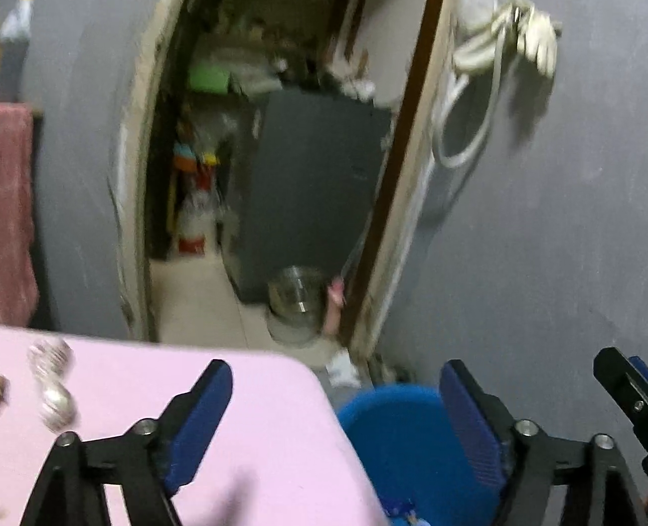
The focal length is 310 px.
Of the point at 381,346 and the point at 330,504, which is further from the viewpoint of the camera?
the point at 381,346

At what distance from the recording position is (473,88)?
678 millimetres

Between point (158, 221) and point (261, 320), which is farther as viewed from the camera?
point (158, 221)

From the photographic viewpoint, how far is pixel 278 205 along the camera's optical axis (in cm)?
108.5

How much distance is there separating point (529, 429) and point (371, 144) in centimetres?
118.7

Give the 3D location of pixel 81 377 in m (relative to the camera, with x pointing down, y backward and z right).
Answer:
(0.101, -0.205, -0.228)

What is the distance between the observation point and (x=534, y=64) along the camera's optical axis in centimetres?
52.1

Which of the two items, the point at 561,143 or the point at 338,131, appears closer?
the point at 561,143

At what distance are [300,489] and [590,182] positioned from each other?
71.1 cm

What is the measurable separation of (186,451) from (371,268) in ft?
2.98

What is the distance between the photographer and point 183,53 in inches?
42.16

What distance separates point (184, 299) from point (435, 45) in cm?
128.1

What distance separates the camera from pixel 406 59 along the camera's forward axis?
3.474ft

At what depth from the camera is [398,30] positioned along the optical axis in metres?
1.10

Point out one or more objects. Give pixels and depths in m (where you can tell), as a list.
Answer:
- pink table (230, 436): 0.208 m
- doorway (271, 145): 0.977 m
- steel pot (296, 295): 1.022 m
- blue bucket (412, 466): 0.414 m
- grey wall (583, 245): 0.467 m
- glove (544, 43)

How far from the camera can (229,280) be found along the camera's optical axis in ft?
4.55

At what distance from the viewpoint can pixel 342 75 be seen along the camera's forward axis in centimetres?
124.3

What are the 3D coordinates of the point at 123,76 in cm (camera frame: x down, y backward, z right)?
(-38.7, -44.1, -40.8)
